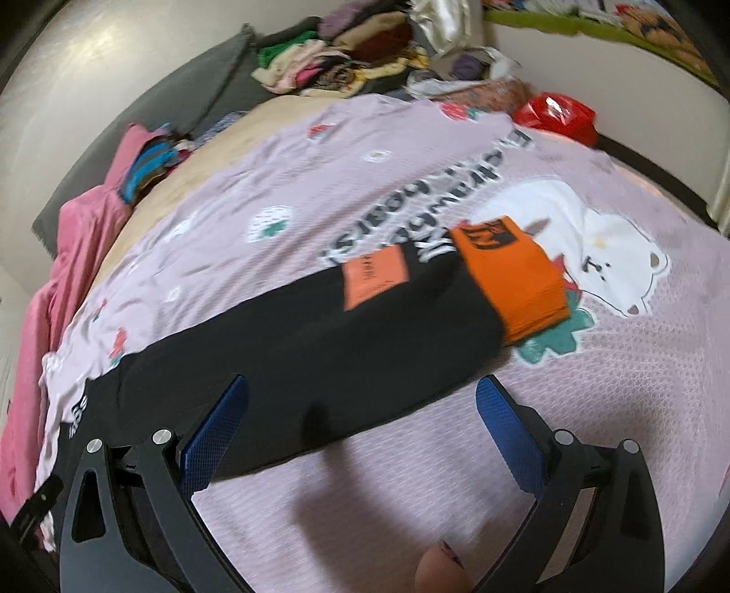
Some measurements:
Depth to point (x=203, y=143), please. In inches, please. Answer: Maybe 50 in.
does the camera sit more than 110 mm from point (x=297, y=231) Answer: Yes.
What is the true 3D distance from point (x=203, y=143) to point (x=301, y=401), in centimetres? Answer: I get 174 cm.
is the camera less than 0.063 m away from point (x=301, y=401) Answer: No.
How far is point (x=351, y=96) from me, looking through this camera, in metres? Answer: 1.14 m from the camera.
